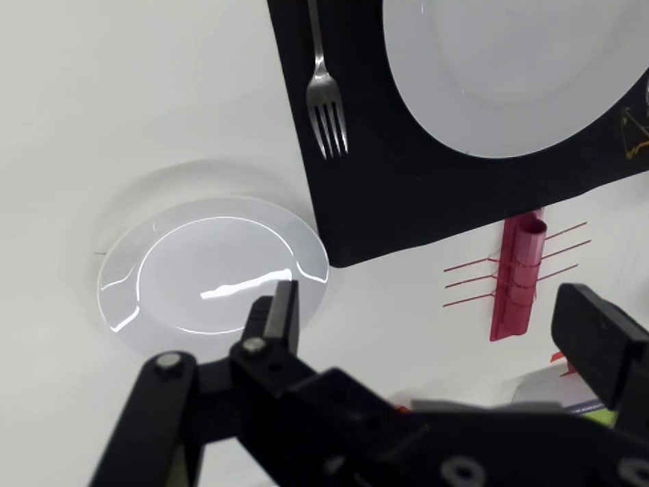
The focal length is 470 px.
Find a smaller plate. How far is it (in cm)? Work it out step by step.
Pixel: (204, 258)
Edges: (102, 316), (318, 238)
Size in the image = sqrt((318 - 102)**2 + (316 - 238)**2) = 230 px
Physical size ~ 18.5 cm
Depth = focal length * physical size / size in the image = 470 * 18.5 / 230 = 37.8 cm
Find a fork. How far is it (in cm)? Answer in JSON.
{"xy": [322, 88], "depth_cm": 32.8}
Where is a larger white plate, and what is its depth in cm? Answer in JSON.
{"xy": [514, 63], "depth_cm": 35.1}
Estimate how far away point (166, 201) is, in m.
0.349
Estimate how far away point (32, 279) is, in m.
0.356
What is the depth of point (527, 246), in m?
0.465
